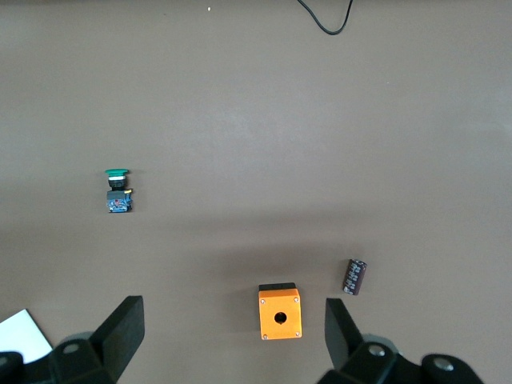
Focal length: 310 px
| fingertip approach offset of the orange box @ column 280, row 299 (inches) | 14 |
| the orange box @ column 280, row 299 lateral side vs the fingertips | right |
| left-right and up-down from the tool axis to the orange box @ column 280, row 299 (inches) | right: 2; down: 7 |
